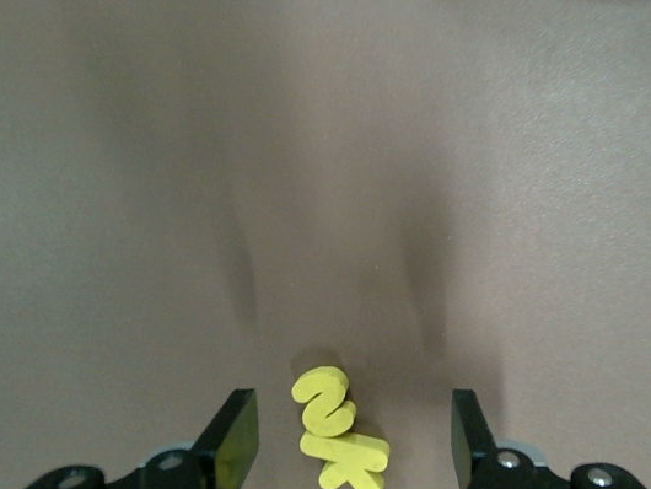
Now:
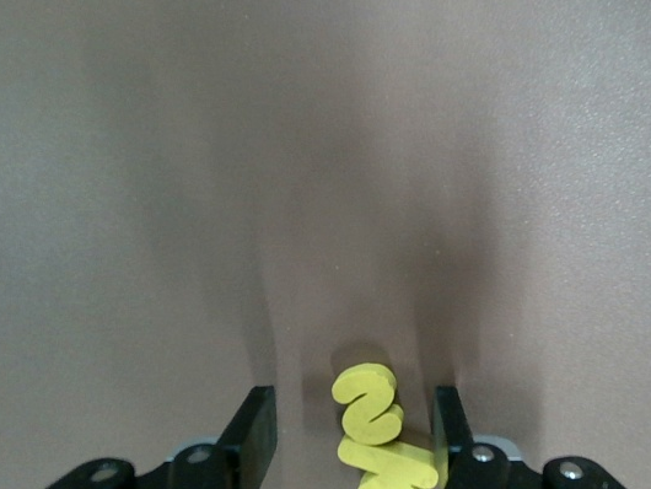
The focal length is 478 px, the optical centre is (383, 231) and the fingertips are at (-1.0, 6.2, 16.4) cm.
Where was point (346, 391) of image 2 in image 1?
[305, 391]
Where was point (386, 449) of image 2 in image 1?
[341, 439]
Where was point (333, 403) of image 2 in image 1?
[293, 403]
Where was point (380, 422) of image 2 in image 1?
[334, 416]
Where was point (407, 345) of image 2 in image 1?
[356, 348]
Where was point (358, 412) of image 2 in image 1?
[316, 409]
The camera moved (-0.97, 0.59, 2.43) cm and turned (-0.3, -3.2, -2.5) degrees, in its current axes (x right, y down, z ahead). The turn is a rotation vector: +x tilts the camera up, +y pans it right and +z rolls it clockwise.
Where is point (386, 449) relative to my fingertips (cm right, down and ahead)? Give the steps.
Match in image 1: (341, 439)
Lens distortion: small
Corrected for the turn = (341, 439) rotated by (0.3, 3.2, 2.5) degrees = (359, 434)
Shift in x = 359 - 386 = -27 px
Pixels from centre = 359 - 383 = -24 px
Depth = (focal length · move right - pixels from centre · move ahead) / shift = (478 · (-0.97) - (-24) · 2.43) / (-27) = (-463.66 - (-58.32)) / (-27) = -405.34 / (-27) = 15.0 cm
Right of the camera = (x - centre x) · depth / focal length = (386 - 383) · 15.0 / 478 = 0.1 cm
Down from the camera = (y - centre y) · depth / focal length = (449 - 231) · 15.0 / 478 = 6.8 cm
From the fingertips = (right, down, depth) - fingertips = (0.1, 6.8, 15.0) - (-1.0, 6.2, 16.4) = (1.1, 0.6, -1.4) cm
Between the fingers? yes
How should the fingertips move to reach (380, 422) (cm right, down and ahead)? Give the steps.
Match in image 1: (334, 416)
Lens distortion: small
Corrected for the turn = (334, 416) rotated by (0.3, 3.2, 2.5) degrees = (353, 411)
Shift in x = 353 - 380 = -27 px
Pixels from centre = 353 - 383 = -30 px
Depth = (focal length · move right - pixels from centre · move ahead) / shift = (478 · (-0.97) - (-30) · 2.43) / (-27) = (-463.66 - (-72.9)) / (-27) = -390.76 / (-27) = 14.5 cm
Right of the camera = (x - centre x) · depth / focal length = (380 - 383) · 14.5 / 478 = -0.1 cm
Down from the camera = (y - centre y) · depth / focal length = (422 - 231) · 14.5 / 478 = 5.8 cm
From the fingertips = (right, down, depth) - fingertips = (-0.1, 5.8, 14.5) - (-1.0, 6.2, 16.4) = (0.9, -0.4, -1.9) cm
Between the fingers? yes
